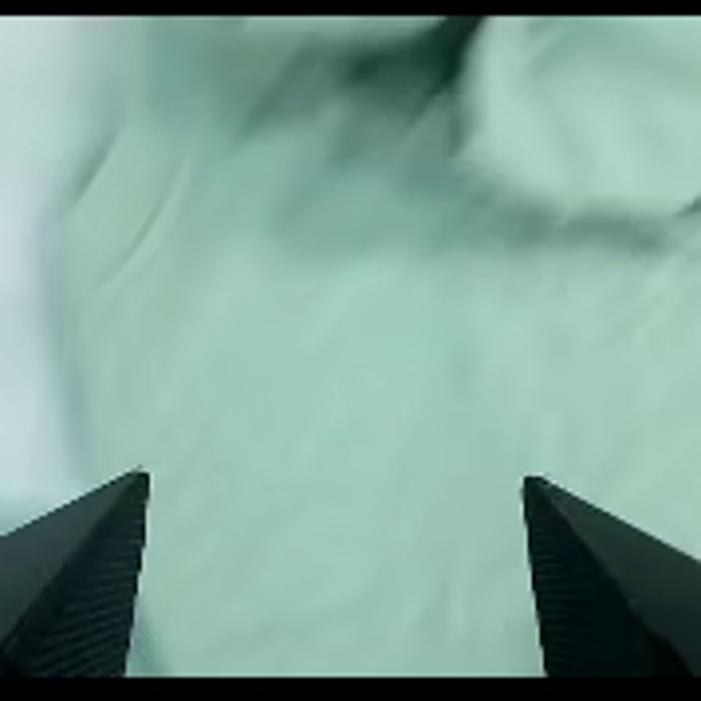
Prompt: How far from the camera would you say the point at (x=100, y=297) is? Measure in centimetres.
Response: approx. 30.9 centimetres

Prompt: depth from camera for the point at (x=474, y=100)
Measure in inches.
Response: approx. 14.1 inches

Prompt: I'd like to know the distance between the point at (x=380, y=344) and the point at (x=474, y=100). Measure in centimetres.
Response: approx. 9.9 centimetres

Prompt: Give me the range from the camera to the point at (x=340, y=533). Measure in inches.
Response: approx. 14.1 inches

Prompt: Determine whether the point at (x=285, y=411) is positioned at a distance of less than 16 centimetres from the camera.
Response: nope

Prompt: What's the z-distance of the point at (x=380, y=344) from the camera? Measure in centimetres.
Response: approx. 35.4 centimetres

